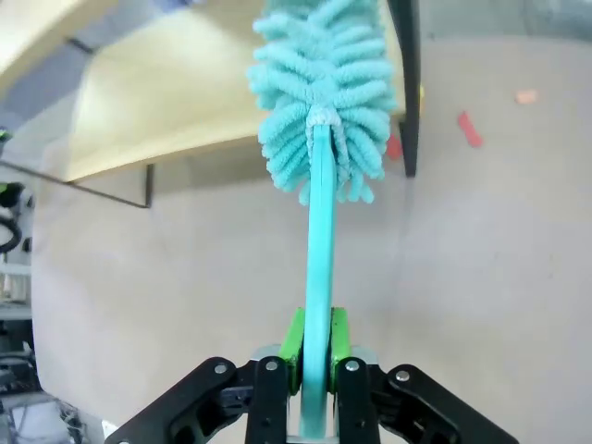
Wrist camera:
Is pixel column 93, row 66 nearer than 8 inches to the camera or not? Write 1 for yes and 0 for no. 0
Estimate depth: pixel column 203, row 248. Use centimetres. 45.8 centimetres
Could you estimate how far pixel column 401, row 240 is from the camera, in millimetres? 380 millimetres
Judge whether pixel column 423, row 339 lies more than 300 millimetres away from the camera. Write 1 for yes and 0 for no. 1
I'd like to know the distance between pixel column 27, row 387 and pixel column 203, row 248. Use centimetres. 201.0 centimetres
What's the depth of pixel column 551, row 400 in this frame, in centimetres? 29.1 centimetres
